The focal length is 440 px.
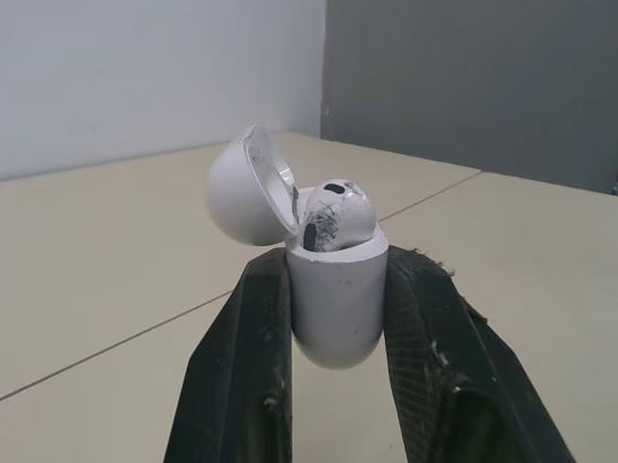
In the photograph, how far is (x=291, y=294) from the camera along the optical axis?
0.277 ft

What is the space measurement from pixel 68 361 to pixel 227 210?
219mm

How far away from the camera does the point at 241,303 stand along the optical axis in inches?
2.74

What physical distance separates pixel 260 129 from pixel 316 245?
0.082 ft

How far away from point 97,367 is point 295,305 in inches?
7.99

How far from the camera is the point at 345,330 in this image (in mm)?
83

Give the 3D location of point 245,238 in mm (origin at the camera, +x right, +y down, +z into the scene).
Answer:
(-12, 1, 82)

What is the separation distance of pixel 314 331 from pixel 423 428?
2.6 centimetres

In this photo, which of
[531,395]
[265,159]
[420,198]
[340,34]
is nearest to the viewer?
[531,395]

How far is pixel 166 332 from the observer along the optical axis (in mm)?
271

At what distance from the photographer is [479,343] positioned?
0.065m

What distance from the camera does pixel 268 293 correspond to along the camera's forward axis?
71 mm

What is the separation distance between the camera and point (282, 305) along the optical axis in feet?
0.230

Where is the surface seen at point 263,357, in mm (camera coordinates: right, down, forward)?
(-7, 18, 63)

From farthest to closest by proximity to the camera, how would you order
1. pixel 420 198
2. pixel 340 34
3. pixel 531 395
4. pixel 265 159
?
pixel 340 34
pixel 420 198
pixel 265 159
pixel 531 395

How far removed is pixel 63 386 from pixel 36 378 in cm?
1.8

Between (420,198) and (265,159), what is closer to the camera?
(265,159)

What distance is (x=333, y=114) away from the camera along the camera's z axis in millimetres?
916

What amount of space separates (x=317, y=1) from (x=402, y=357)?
92.1cm

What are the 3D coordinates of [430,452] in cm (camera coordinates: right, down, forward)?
(1.8, 3.3, 6.5)

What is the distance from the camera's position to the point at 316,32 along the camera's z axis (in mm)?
881

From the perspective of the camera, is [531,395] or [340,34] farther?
[340,34]
